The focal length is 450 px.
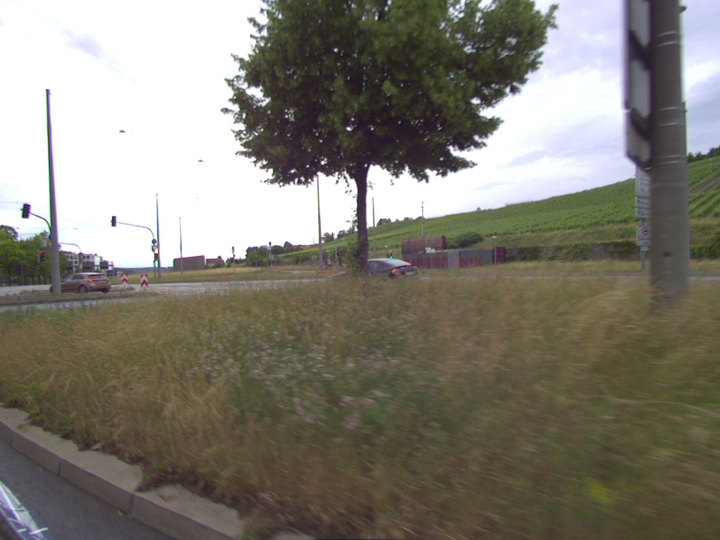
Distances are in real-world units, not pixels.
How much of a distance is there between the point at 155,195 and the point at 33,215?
91.0 ft

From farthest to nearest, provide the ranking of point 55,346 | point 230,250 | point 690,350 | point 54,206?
point 230,250 → point 54,206 → point 55,346 → point 690,350

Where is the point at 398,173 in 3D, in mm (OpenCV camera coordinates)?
(976, -2321, 11178)

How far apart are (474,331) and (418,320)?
33.5 inches

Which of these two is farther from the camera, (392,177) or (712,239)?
(712,239)

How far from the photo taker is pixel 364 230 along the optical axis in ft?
33.2

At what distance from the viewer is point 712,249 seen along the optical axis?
143 ft

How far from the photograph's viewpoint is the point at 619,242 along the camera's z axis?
51.9 m

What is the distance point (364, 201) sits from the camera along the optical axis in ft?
33.4

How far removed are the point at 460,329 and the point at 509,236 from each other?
224 feet

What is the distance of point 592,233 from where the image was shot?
5792cm

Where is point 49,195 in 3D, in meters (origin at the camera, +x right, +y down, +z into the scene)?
(-18.23, -4.26, 26.32)

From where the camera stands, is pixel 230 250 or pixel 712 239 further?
pixel 230 250

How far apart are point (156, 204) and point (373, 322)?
206 feet

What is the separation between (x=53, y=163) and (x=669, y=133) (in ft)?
101

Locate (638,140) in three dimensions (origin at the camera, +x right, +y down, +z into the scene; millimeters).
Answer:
(3196, -1440, 5151)

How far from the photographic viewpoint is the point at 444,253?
226 ft

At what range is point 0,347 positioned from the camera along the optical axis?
22.0 ft

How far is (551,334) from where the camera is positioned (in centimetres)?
405

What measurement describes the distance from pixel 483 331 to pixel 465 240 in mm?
69827

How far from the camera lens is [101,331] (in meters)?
7.14

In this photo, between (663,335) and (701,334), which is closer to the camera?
(701,334)

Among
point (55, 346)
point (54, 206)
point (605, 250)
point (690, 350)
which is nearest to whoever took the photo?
point (690, 350)
